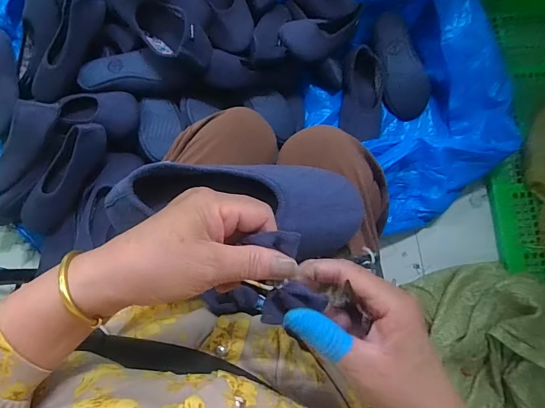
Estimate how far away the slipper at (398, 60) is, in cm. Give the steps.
Opposite edges: (392, 12), (410, 120)
Actual size across the view ≈ 26.6 cm
Apparent size = sqrt((410 - 392)^2 + (120 - 12)^2) = 109 px
Focal length ≈ 360 px
Distance = focal length * actual size / apparent size = 360 * 26.6 / 109 = 87.9 cm
